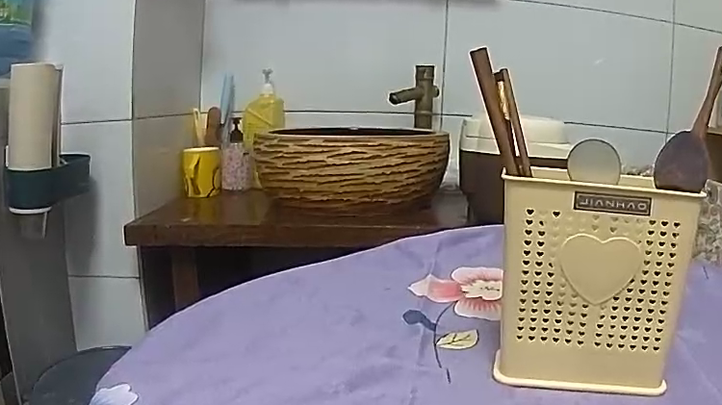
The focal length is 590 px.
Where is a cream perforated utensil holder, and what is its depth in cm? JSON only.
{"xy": [596, 262], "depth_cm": 39.7}
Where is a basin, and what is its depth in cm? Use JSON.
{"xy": [345, 165], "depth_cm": 97.3}
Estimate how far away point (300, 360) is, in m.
0.45
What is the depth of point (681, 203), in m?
0.38
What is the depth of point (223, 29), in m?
1.27
